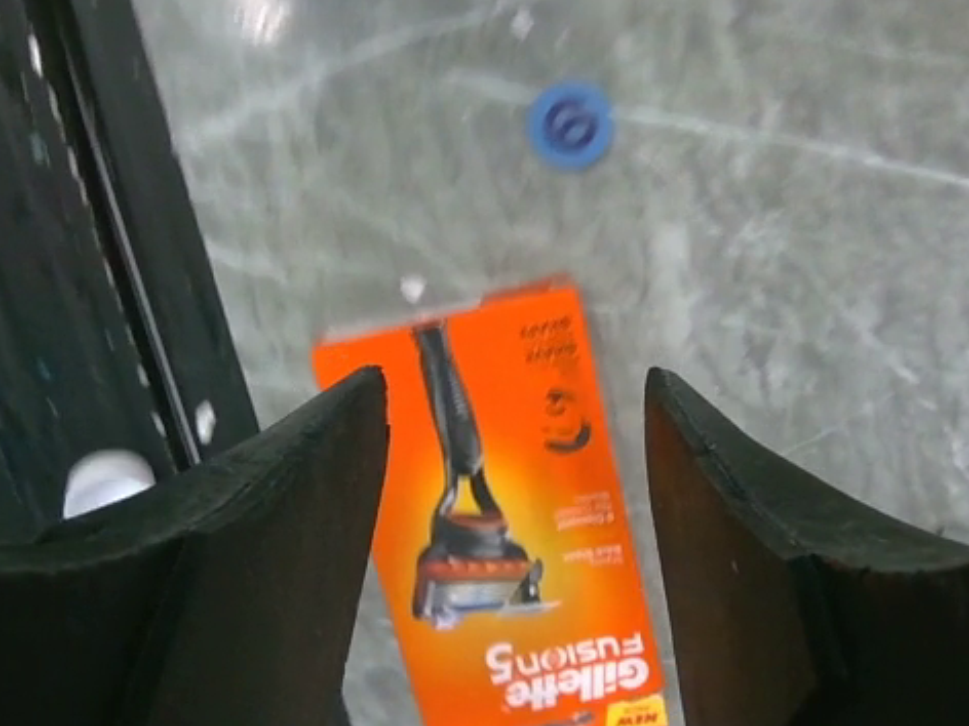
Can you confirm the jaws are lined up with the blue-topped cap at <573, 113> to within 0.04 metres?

No

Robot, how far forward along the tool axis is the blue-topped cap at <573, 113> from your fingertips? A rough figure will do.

16 centimetres

